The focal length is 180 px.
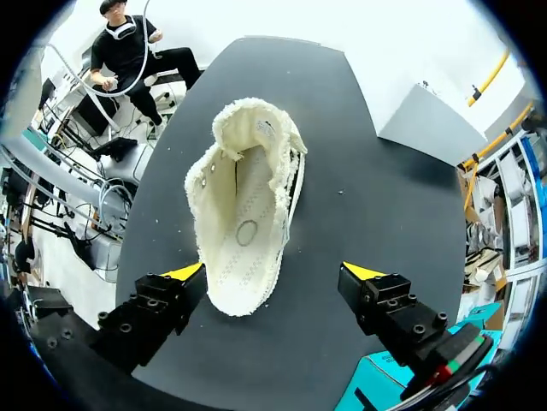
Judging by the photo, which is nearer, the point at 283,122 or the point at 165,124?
the point at 283,122

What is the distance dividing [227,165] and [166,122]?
139.7 cm

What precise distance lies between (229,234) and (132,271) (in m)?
0.171

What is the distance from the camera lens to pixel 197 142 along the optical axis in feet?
0.853

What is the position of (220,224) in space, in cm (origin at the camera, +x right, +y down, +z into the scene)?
(-5.9, 2.3, 19.3)

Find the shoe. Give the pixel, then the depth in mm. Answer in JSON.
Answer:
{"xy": [243, 215], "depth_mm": 218}

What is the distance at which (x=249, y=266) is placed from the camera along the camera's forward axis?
0.198m

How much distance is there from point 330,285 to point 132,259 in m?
0.284

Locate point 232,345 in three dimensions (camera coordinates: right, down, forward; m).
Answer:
(-0.054, 0.181, 0.175)

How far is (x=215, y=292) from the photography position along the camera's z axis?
16.9 cm

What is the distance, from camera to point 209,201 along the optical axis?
0.161 metres

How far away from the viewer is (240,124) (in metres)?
0.139

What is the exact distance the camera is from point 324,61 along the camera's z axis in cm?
36.5

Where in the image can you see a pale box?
[432,123]

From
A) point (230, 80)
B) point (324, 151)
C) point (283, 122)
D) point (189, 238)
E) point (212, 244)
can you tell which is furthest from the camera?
point (230, 80)

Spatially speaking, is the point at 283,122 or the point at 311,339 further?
the point at 311,339

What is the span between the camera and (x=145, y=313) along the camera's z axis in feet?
0.163

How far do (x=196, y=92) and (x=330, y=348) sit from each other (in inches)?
19.96

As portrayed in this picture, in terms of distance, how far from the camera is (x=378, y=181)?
0.255m
